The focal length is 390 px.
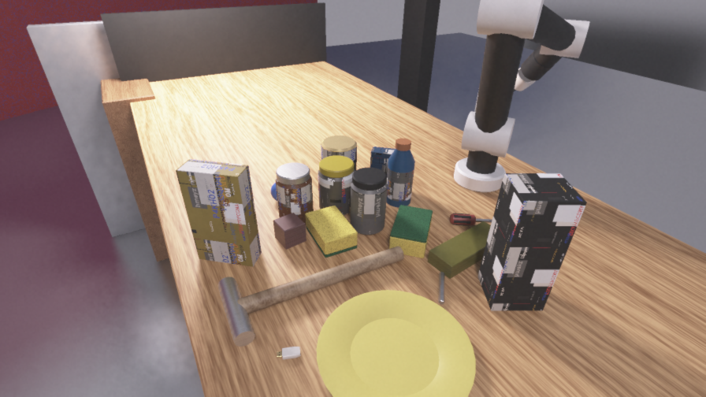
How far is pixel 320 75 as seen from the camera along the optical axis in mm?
1599

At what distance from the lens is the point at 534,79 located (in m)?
1.059

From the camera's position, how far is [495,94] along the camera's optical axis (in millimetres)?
722

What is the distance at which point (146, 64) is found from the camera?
145.0 centimetres

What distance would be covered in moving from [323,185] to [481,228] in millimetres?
295

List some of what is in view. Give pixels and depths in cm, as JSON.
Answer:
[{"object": "plate", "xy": [395, 348], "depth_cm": 50.8}, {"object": "jar", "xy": [294, 190], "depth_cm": 68.0}, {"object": "bottle", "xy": [400, 174], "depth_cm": 75.0}]

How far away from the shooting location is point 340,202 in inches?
29.09

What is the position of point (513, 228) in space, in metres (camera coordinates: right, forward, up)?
(0.203, 0.493, -0.037)

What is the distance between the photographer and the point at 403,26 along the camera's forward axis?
2.040 meters

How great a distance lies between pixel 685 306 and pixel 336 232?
54.2 centimetres

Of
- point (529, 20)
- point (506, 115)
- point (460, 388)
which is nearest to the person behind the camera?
point (460, 388)

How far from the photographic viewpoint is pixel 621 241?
2.325ft

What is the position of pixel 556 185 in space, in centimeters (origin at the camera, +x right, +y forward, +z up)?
(26.0, 49.7, 1.7)

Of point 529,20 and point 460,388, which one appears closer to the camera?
point 460,388

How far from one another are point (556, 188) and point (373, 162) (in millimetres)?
394

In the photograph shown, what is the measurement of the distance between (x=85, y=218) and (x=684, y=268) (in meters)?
2.212

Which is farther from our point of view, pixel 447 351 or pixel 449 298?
pixel 449 298

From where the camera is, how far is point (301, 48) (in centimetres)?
171.2
